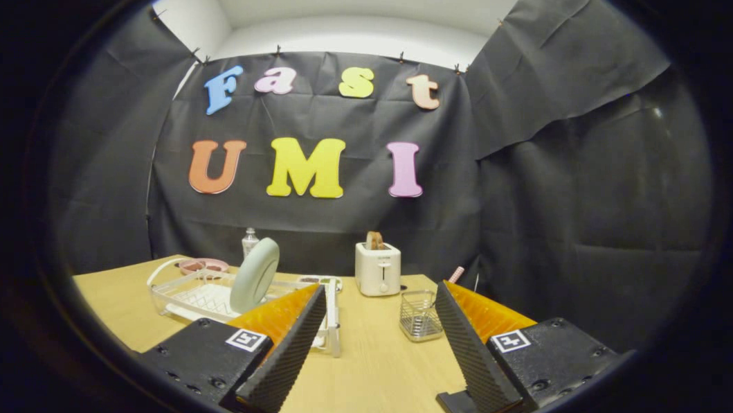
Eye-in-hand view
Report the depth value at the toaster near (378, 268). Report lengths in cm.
It's 64 cm away.
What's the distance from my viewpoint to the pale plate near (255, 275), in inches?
About 13 in from the camera.
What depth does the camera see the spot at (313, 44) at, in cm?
Roughly 108 cm from the viewpoint.
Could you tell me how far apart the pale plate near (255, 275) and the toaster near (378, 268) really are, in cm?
approx 39 cm
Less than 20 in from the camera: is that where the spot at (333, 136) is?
No
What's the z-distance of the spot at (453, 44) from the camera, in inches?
Around 47 in.
